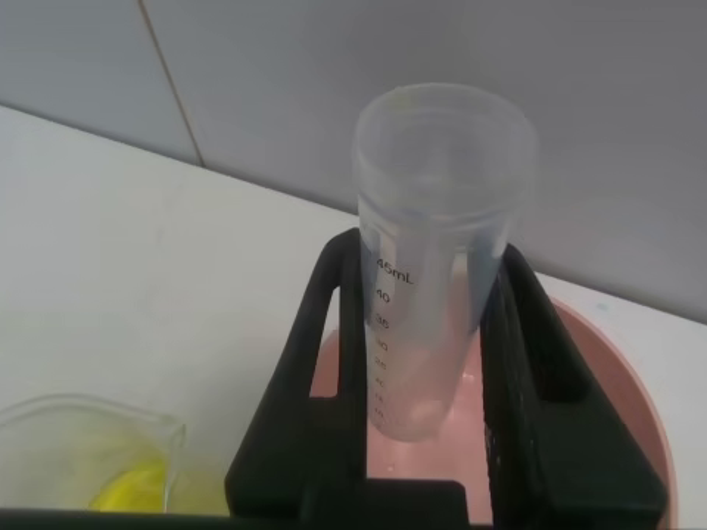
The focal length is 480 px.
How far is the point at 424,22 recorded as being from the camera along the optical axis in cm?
19.8

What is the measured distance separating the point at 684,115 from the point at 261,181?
250 millimetres

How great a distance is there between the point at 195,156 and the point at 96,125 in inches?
3.10

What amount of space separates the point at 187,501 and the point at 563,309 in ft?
0.66

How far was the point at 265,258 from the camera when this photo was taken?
12.12 inches

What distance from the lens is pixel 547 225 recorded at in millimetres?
270

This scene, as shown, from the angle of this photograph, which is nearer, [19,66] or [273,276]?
[273,276]

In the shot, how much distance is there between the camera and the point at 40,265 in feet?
1.00

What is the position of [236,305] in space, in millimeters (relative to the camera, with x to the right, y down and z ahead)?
(-70, 24, 291)

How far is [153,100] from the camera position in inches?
12.15

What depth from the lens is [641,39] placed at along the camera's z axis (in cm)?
17.1

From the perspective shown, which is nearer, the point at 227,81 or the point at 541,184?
the point at 541,184

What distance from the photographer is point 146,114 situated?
324 mm

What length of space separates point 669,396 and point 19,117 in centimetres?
48.4

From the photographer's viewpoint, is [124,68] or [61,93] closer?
[124,68]

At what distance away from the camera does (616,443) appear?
2.73 inches

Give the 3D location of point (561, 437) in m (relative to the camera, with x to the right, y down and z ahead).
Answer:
(0.032, 0.026, 0.071)
